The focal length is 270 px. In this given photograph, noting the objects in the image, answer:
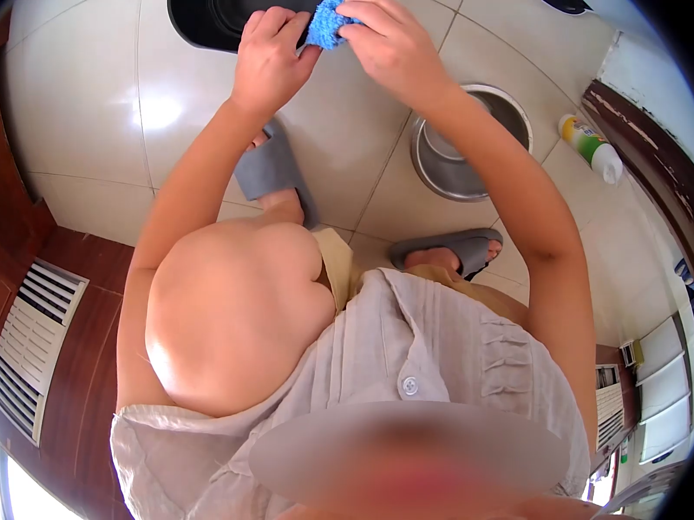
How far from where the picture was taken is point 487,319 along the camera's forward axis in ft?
0.673

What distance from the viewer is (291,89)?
23.6 centimetres

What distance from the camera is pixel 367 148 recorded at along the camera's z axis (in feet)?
1.470

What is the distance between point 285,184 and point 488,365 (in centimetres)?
40.2

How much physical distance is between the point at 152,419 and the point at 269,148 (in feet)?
1.333

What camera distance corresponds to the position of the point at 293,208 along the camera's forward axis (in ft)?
1.450

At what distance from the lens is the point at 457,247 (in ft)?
1.806

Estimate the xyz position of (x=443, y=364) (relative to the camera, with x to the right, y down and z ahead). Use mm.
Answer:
(83, 87, 204)

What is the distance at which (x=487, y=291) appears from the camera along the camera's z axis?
1.110 ft

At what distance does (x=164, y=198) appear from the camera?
22.0cm

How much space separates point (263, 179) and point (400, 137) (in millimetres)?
245

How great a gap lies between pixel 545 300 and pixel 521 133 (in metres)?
0.257

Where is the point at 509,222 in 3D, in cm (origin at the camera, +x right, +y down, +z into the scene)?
(17.7, -4.2, 25.0)

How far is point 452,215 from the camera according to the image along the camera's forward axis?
0.551m

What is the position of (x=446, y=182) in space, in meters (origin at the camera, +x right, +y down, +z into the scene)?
(0.162, -0.126, 0.400)

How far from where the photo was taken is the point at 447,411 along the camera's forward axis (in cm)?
15.0
